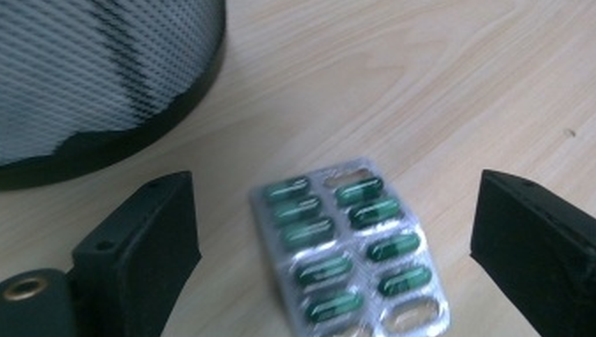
What's the depth to the blister pack located at (350,262)? Roughly is fine.
15 cm
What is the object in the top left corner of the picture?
It is a grey mesh container with a black rim at its base.
What distance separates the spot at pixel (254,323) from the camera? Roughly is fine.
14 cm
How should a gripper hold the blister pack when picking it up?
Gently by its edges, without squeezing the capsules.
Hey, which is nearer the camera, the spot at pixel (69,203) or the spot at pixel (127,286)?
The spot at pixel (127,286)
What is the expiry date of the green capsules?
The photo doesn't show an expiry date, so I can't tell.
Which of these two is further from the camera: the spot at pixel (469,322), the spot at pixel (573,147)?
The spot at pixel (573,147)
